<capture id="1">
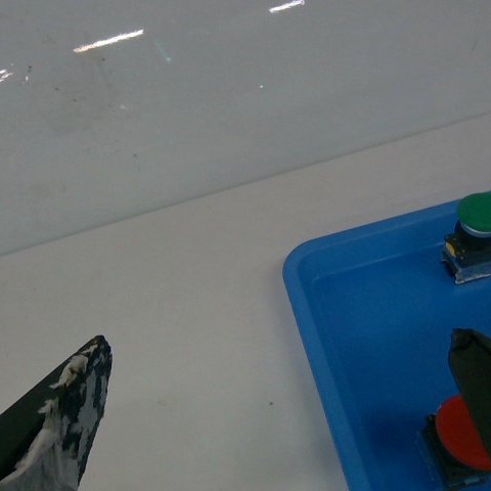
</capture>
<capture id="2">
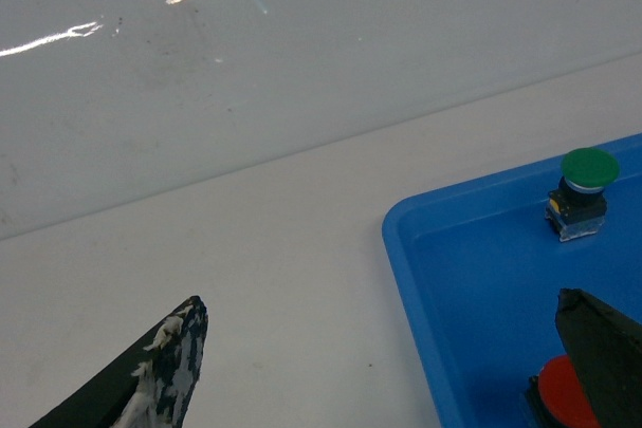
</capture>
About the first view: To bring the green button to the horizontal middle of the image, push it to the left.
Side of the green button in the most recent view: right.
